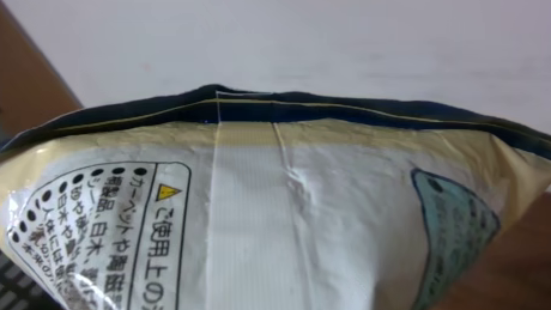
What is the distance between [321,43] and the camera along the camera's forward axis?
44.3 centimetres

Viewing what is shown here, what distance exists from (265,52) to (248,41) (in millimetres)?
26

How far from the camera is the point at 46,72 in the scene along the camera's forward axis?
34.73 inches

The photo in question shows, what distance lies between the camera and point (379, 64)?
42.0cm

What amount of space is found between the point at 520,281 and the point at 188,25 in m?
0.493

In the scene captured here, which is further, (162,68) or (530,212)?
(162,68)

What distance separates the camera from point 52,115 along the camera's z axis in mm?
896

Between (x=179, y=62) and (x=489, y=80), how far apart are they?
438 millimetres

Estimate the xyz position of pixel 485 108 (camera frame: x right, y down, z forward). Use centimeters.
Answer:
(20.5, -4.5, 38.4)

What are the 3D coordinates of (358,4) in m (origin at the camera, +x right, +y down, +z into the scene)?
(0.082, -0.148, 0.389)

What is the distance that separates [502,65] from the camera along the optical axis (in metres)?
0.351

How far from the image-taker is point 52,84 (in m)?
0.894

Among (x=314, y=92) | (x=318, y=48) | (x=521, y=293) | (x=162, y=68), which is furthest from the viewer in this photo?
(x=162, y=68)

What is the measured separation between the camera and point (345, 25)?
1.352 ft

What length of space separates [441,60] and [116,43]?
54.0 centimetres

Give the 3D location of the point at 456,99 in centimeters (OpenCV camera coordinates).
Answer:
(18.2, -5.5, 39.5)

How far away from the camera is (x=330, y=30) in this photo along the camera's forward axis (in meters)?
0.425

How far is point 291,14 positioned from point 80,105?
2.339ft

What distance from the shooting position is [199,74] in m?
0.605

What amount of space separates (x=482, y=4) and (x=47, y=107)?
89.2cm

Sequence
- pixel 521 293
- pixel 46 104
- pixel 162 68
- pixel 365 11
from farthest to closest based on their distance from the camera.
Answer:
pixel 46 104, pixel 162 68, pixel 365 11, pixel 521 293

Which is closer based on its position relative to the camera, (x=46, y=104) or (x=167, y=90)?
(x=167, y=90)

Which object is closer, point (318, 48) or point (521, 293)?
point (521, 293)
